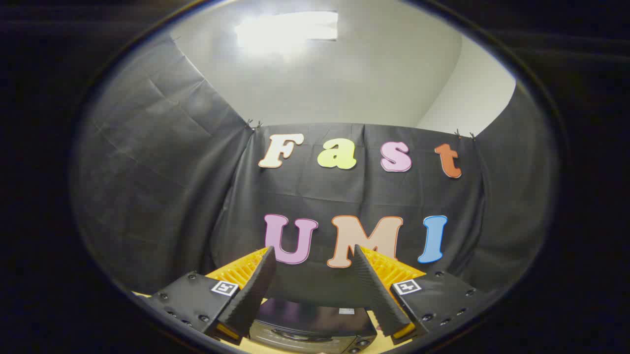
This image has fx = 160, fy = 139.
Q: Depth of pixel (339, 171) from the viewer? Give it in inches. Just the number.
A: 35.1
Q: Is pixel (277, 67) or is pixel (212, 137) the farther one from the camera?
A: pixel (277, 67)
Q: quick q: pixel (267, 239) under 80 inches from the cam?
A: yes
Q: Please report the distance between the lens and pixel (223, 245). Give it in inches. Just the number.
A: 30.3
